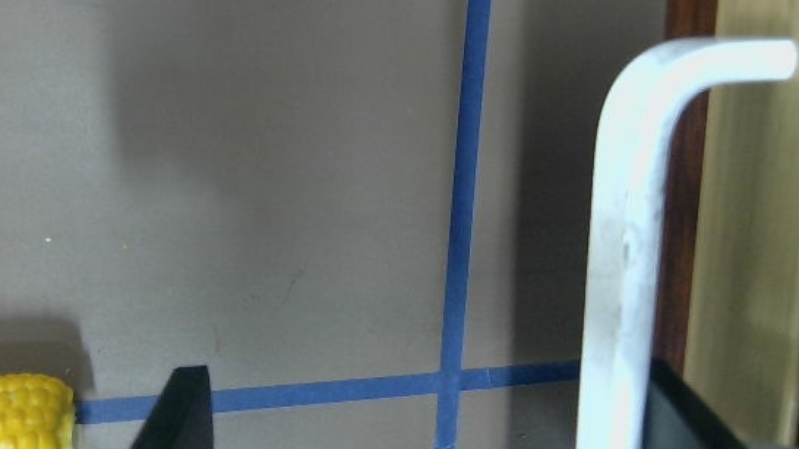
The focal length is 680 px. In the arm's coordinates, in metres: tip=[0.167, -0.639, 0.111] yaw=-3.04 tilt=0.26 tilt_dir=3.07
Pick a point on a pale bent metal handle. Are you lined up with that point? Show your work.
Pale bent metal handle: at (656, 87)
Where the gripper would land: (319, 237)
Error right in the image: about 0.041 m
Error up in the image: about 0.069 m
Image right, in the arm's axes = (cos(yaw), sin(yaw)) = (cos(-3.04), sin(-3.04)) = (-0.995, -0.101)
Image up, in the arm's axes = (-sin(yaw), cos(yaw)) = (0.101, -0.995)
Move = error right * image right + error up * image up = 0.041 * (-0.995, -0.101) + 0.069 * (0.101, -0.995) = (-0.034, -0.073) m
Goal = tip + move = (0.167, -0.639) + (-0.034, -0.073) = (0.133, -0.712) m
Length of the move = sqrt((-0.034)^2 + (-0.073)^2) = 0.081 m
Lined up (within 0.02 m)? 0.081 >= 0.02, so no
